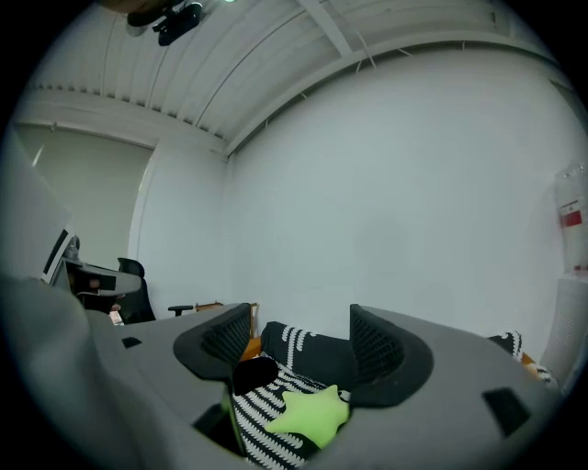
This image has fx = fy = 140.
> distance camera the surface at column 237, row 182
158.1 centimeters.
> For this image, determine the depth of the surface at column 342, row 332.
68.5 centimeters.
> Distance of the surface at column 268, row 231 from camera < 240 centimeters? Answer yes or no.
Yes.
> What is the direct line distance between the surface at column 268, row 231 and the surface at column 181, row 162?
147.1 centimeters.
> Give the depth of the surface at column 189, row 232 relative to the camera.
131.8 centimeters.
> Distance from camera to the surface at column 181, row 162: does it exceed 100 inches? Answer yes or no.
No.
